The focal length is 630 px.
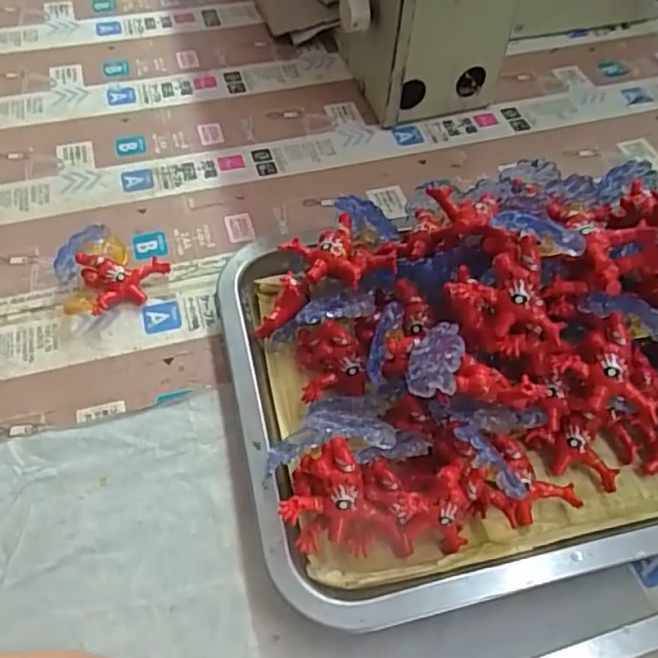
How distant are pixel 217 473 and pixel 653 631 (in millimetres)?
193

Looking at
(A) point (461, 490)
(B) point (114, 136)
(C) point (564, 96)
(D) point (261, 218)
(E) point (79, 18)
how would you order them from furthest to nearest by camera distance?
(E) point (79, 18) → (C) point (564, 96) → (B) point (114, 136) → (D) point (261, 218) → (A) point (461, 490)

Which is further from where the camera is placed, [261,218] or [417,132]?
[417,132]

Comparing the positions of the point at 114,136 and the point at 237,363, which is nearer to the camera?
the point at 237,363

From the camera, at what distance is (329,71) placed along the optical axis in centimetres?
50.4

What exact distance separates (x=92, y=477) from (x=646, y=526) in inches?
9.79

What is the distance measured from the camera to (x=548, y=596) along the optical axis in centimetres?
27.3

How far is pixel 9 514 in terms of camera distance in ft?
0.924

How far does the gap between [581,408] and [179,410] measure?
19.3cm

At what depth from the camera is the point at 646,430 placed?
303 mm

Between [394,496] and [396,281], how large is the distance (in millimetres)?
107

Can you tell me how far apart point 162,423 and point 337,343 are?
0.314ft

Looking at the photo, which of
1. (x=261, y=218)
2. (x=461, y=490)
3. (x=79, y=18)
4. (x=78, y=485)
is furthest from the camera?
(x=79, y=18)

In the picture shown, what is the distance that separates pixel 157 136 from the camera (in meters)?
0.445

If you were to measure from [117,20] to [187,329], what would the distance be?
1.125ft

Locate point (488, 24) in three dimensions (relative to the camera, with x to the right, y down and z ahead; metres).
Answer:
(0.105, -0.200, 0.414)

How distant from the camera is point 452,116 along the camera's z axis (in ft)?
1.541

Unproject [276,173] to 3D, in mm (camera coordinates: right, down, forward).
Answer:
(-36, -106, 429)

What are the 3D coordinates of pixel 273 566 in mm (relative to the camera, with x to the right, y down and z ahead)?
(-22, 96, 255)

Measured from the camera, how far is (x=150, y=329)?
34.6 cm

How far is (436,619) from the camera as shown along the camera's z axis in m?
0.262

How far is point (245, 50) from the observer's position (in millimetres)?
517

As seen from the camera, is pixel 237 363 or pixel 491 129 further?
pixel 491 129
